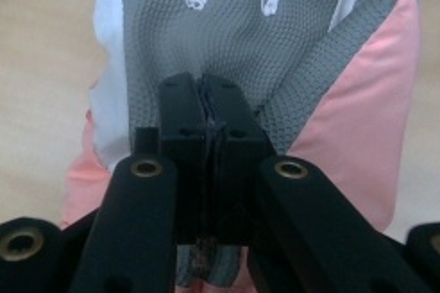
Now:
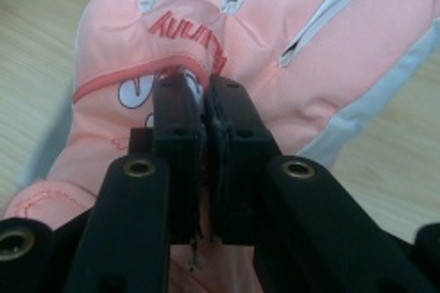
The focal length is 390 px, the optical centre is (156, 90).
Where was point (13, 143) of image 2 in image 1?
[33, 118]
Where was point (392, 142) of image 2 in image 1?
out of view
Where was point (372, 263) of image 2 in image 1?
on the gripper
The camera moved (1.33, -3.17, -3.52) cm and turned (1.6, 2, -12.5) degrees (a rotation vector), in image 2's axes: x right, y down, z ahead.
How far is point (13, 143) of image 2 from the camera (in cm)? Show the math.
Match in image 1: (33, 118)
Lens distortion: small
Corrected for the turn = (33, 118) rotated by (-1.6, -2, 12.5) degrees = (13, 100)
Shift in y = 100 - 143 = -43 px
Pixels from centre = 100 - 90 = 10 px
Depth = (focal length * move down - pixels from centre * move ahead) / shift = (390 * (-3.17) - 10 * (-3.52)) / (-43) = (-1236.3 - (-35.2)) / (-43) = -1201.1 / (-43) = 27.9 cm
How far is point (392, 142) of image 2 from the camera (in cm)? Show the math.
Match in image 1: out of view, so can't triangulate
Estimated depth: about 29.4 cm
